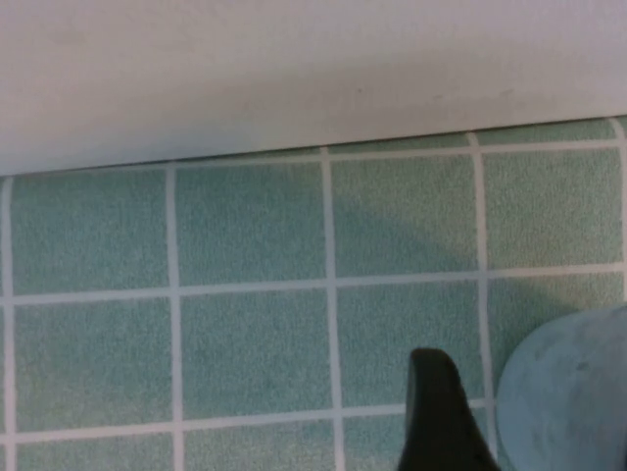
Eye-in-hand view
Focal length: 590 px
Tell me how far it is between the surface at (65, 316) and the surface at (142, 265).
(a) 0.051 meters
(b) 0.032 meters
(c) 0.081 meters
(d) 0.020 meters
b
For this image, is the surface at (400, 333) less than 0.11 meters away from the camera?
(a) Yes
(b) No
b
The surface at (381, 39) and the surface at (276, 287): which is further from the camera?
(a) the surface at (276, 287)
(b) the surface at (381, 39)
a
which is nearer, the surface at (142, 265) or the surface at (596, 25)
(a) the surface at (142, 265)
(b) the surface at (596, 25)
b
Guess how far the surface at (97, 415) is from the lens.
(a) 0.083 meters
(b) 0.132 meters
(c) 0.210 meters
c
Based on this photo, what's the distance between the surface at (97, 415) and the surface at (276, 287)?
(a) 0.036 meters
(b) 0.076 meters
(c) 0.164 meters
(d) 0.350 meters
b
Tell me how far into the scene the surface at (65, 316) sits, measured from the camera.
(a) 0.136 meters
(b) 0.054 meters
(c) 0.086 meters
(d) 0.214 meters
d
